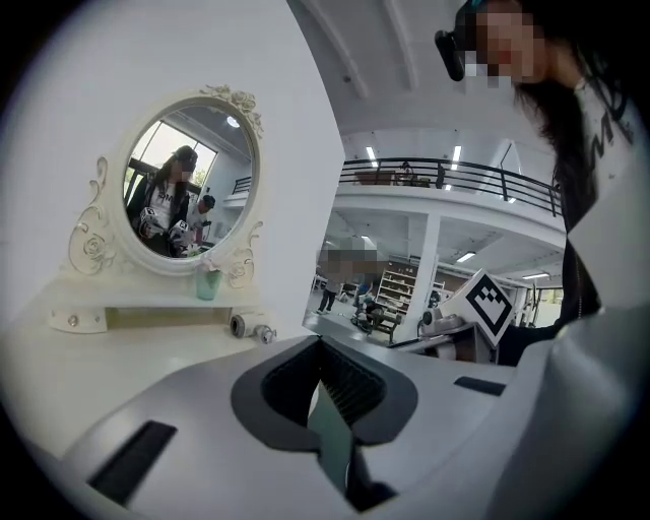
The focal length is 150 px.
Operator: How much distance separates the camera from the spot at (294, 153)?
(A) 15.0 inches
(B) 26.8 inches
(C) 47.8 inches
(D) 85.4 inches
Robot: B
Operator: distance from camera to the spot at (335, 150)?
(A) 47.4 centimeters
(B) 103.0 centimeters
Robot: B
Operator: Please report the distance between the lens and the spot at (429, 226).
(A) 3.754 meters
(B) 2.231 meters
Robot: B
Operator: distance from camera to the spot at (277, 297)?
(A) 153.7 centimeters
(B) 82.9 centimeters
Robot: B
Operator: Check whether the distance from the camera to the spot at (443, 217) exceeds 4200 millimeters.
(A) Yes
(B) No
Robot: B
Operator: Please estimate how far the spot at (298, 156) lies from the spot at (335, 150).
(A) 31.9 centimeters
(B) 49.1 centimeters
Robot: B
